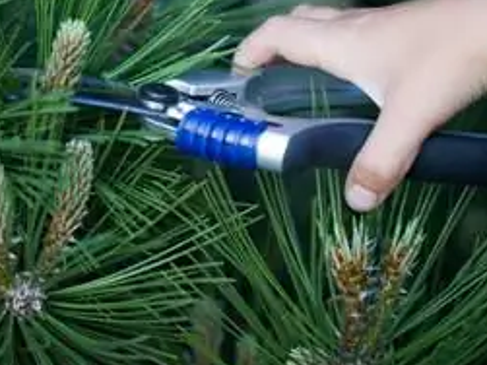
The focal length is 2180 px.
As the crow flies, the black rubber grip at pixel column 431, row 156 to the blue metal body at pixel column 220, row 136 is eight centimetres.
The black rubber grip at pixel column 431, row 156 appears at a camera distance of eighty-five centimetres.
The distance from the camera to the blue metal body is eighty-three centimetres.
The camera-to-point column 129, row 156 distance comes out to ninety-two centimetres.
